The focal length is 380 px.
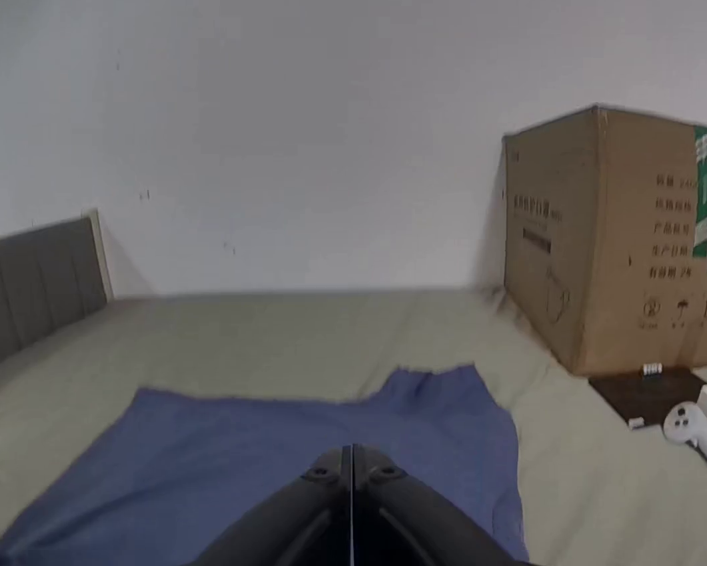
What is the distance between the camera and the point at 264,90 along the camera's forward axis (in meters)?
1.112

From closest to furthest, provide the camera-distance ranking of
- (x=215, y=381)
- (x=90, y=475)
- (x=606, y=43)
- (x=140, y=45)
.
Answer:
(x=90, y=475) → (x=215, y=381) → (x=606, y=43) → (x=140, y=45)

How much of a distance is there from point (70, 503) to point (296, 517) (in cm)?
52.4

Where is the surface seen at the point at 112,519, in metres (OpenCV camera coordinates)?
(-0.299, 0.290, 0.344)

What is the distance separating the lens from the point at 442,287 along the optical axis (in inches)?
47.90

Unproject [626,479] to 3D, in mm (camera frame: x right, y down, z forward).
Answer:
(354, 250, 362)

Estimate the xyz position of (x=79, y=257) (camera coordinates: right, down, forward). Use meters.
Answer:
(-1.027, -0.105, 1.179)

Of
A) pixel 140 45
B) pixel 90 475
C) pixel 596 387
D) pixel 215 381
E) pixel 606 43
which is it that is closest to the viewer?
pixel 90 475

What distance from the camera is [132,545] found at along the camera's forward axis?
1.023ft

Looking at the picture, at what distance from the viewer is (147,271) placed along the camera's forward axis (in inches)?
52.59

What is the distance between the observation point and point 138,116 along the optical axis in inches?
46.18

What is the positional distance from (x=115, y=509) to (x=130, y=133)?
1.306 m

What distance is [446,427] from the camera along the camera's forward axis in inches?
20.61

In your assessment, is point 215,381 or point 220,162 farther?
point 220,162

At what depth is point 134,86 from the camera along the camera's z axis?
44.95 inches

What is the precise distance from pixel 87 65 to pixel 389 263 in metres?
1.462

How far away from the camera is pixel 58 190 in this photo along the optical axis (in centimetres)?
128.7

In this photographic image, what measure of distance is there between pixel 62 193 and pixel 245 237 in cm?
91.1

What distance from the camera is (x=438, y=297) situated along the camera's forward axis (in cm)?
112.2

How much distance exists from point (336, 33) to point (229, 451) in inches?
46.45

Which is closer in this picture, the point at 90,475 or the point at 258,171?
the point at 90,475

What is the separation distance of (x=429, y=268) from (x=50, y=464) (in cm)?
112.6

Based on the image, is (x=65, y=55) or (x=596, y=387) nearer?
(x=596, y=387)
